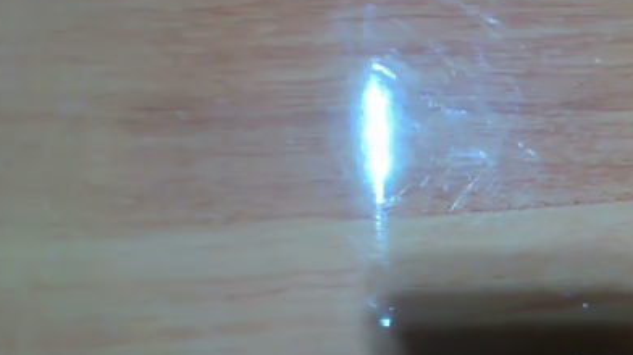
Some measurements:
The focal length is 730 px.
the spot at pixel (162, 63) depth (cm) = 26.2
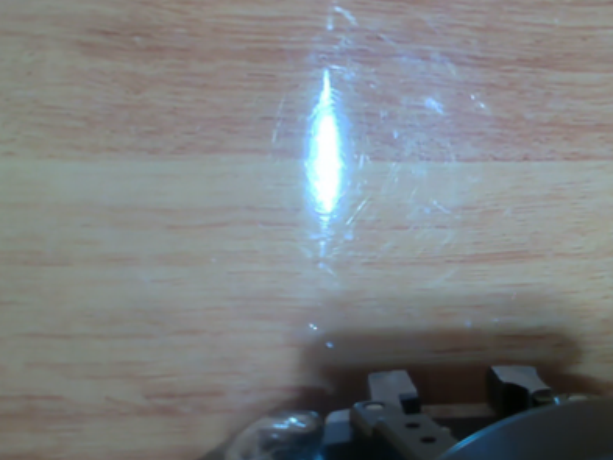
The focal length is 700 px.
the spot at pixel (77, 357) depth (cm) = 25.0
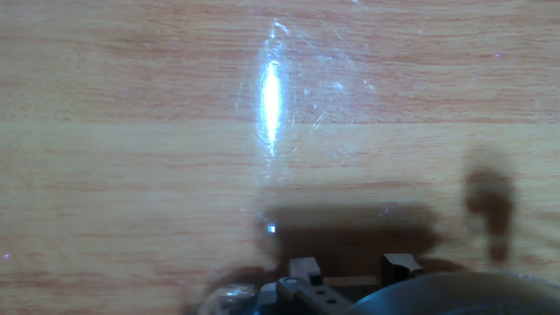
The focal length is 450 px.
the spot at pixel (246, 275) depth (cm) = 24.6
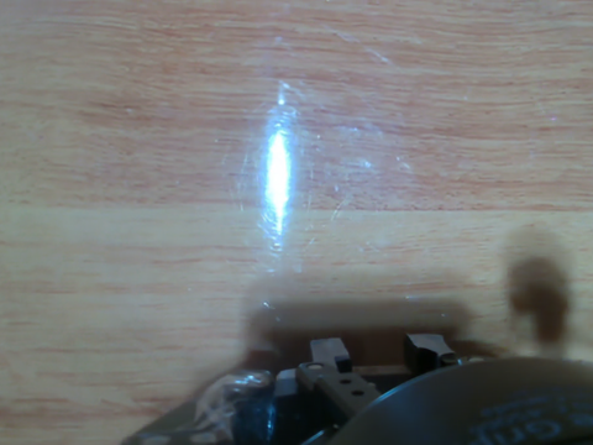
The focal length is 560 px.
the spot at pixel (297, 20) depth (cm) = 24.6
